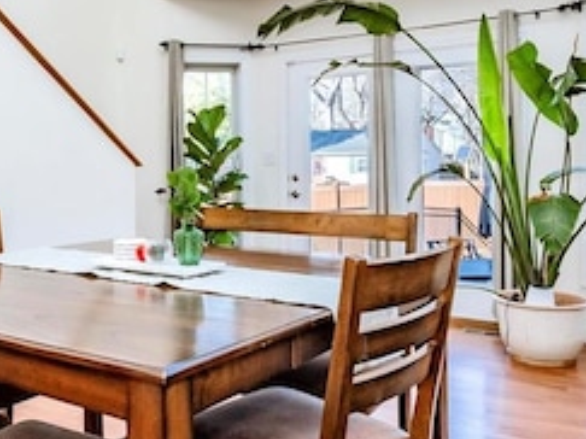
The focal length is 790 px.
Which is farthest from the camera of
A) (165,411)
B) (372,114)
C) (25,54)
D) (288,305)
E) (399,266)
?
(372,114)

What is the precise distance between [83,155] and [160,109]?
1.91 metres

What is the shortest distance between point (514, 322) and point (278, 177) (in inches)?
95.8

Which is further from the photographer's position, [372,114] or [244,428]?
[372,114]

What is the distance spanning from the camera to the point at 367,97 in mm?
5873

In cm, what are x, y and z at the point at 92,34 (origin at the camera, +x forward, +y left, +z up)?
(595, 152, 138)

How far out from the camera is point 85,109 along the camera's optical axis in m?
4.16

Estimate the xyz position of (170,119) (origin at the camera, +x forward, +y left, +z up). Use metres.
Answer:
(5.95, 0.94, 0.74)

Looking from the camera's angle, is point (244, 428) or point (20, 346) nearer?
point (20, 346)

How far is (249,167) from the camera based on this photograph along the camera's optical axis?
6.26 meters

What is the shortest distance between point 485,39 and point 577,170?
3.23ft

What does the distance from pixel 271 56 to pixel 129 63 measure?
110cm

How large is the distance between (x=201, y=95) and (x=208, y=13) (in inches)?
24.1

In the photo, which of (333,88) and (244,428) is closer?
(244,428)

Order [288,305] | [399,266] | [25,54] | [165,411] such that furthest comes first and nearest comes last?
[25,54] > [288,305] > [399,266] > [165,411]

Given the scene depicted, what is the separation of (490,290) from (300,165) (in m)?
1.72

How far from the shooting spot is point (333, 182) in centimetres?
607

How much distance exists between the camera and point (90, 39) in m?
5.93

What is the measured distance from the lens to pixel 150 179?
604 centimetres

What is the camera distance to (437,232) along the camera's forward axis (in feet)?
19.7

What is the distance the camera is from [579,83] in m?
4.28

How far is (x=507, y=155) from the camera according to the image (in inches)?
170

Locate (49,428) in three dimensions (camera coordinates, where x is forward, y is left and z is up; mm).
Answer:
(1636, 527, -451)
